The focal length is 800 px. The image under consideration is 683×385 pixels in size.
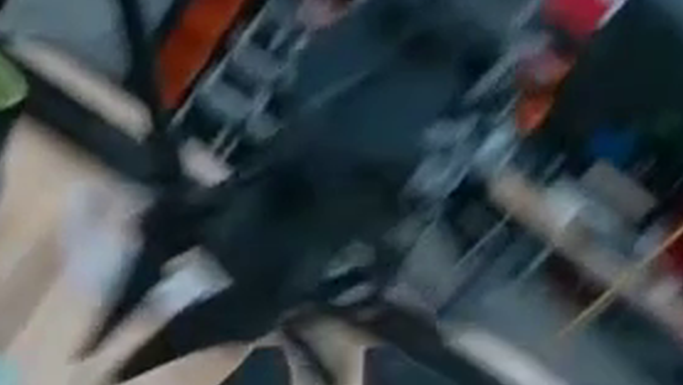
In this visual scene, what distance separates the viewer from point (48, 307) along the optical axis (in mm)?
483

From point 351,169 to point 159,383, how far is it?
239mm

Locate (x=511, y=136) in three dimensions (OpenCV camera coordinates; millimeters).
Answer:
(466, -151, 2354)

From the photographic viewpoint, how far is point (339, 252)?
1.108 ft

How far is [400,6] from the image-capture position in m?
0.348

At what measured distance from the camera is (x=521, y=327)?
3701mm

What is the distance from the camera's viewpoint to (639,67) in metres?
4.228

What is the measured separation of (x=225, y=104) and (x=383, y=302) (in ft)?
6.631

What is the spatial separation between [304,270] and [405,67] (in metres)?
0.092

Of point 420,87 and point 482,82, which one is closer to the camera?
point 420,87

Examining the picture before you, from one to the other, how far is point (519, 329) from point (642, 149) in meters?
1.275

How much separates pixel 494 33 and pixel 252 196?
0.457ft

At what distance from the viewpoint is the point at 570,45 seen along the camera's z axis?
7.624 feet

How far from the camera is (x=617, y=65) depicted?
422.7 cm

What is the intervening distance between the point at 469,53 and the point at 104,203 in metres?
0.371

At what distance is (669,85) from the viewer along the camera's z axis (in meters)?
4.238

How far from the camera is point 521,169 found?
2.633 meters

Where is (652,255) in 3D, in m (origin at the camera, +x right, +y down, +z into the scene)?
(0.901, 0.191, 2.489)

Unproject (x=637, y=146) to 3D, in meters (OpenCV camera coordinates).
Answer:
(1.470, -0.220, 4.300)
